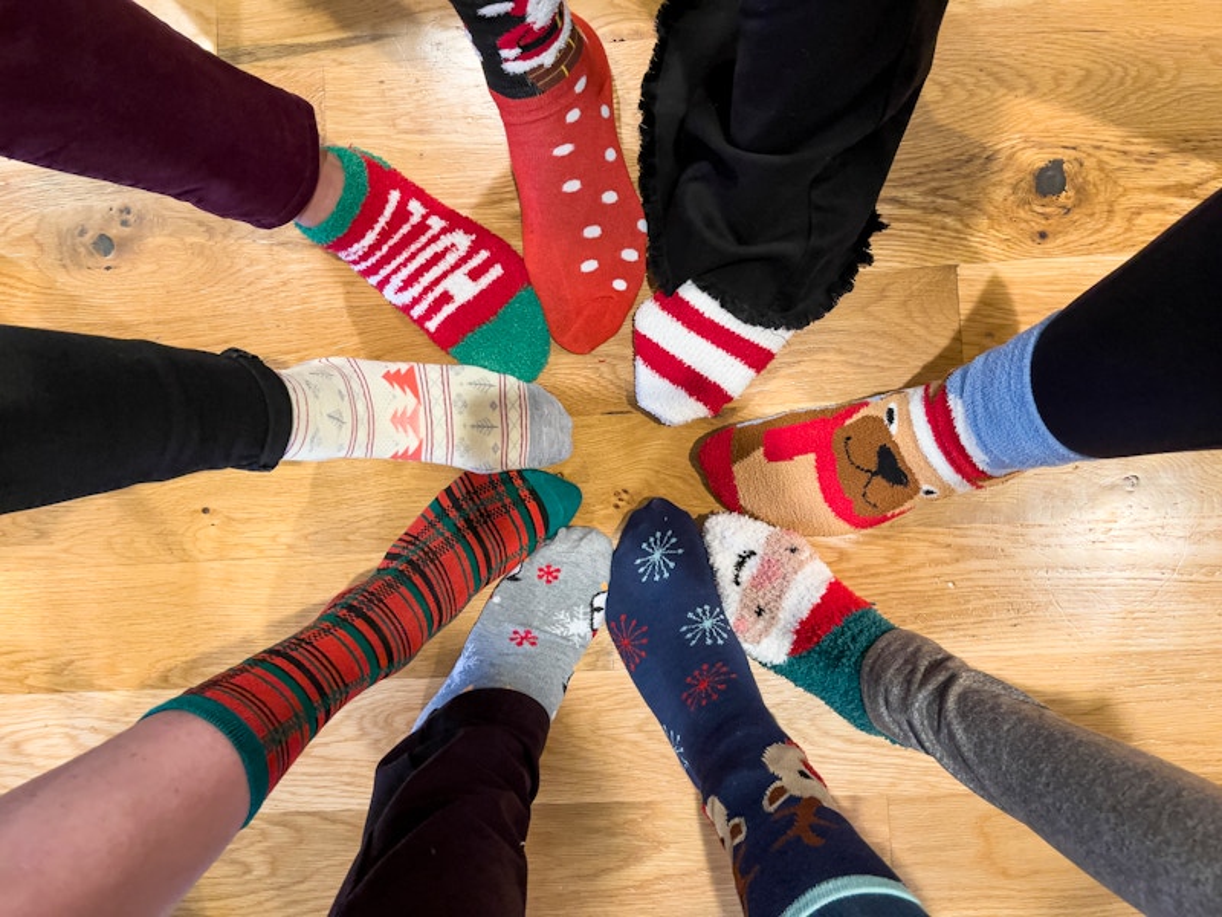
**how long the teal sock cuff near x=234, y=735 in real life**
0.074 m

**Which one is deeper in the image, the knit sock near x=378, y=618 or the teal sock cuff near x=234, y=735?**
The knit sock

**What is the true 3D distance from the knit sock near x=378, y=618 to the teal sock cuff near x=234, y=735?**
0.179 m

